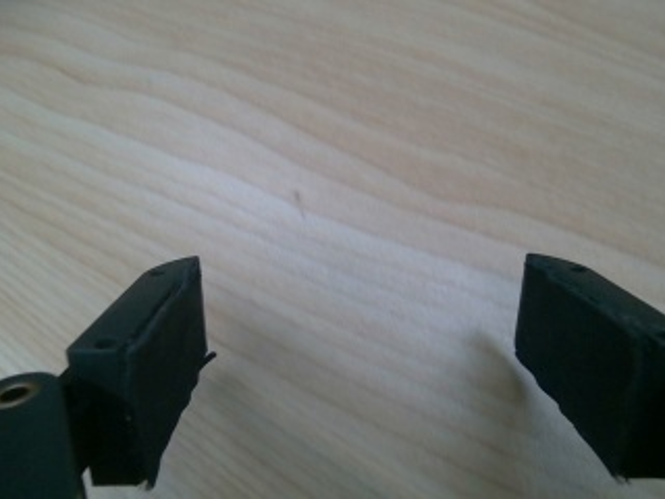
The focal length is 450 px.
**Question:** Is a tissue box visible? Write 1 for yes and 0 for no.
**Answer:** 0

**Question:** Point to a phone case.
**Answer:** not in the image

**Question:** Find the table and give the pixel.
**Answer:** x=383, y=156

